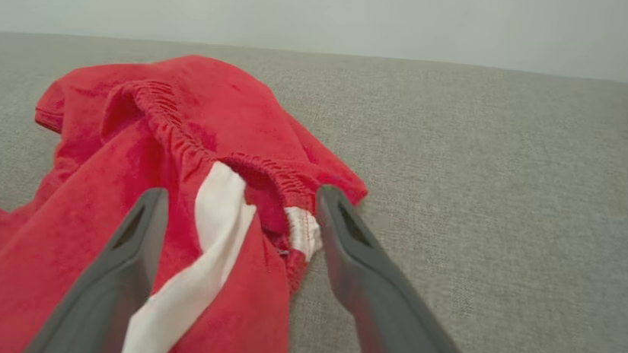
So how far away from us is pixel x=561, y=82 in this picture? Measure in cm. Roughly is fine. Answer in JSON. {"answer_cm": 35}
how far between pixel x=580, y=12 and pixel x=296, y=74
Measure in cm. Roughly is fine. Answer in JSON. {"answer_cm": 37}
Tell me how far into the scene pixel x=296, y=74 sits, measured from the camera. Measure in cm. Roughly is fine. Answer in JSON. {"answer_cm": 32}
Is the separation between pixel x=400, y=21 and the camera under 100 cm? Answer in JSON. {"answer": true}
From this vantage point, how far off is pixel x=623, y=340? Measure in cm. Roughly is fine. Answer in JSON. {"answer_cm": 17}
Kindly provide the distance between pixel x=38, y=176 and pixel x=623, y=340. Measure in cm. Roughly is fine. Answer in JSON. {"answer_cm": 30}
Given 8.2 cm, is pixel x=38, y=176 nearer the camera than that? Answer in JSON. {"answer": false}
